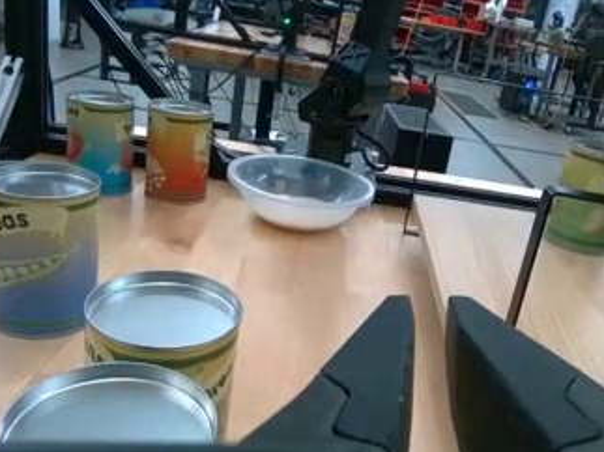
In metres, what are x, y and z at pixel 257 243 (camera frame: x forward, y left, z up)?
(0.599, 0.042, -0.017)

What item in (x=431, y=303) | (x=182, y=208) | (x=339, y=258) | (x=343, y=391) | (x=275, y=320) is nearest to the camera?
(x=343, y=391)

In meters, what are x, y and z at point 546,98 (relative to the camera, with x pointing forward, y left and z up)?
(4.062, -1.712, 0.896)

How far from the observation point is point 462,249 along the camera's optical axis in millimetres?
536

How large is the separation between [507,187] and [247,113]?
1.557 meters

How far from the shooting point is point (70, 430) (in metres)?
0.187

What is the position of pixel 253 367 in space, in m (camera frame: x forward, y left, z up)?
(0.408, 0.031, -0.094)

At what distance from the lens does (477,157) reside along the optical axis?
3266mm

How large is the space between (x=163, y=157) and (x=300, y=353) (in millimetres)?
302

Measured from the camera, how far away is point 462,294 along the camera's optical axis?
0.453 meters

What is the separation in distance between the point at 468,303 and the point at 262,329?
364 mm

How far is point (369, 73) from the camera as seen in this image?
2.305ft

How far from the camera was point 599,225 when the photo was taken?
1.887 feet

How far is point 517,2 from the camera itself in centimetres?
415.0

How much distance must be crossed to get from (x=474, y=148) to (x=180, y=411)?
11.180 feet

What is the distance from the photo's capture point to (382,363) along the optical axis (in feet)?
0.250

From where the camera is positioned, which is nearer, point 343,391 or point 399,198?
point 343,391

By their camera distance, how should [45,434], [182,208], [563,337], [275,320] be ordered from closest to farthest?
[45,434] < [563,337] < [275,320] < [182,208]

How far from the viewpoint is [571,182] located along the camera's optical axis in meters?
0.546

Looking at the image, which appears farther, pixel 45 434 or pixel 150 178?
pixel 150 178

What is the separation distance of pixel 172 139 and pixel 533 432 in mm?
600

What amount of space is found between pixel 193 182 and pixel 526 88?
13.019ft

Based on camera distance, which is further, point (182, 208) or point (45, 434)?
point (182, 208)
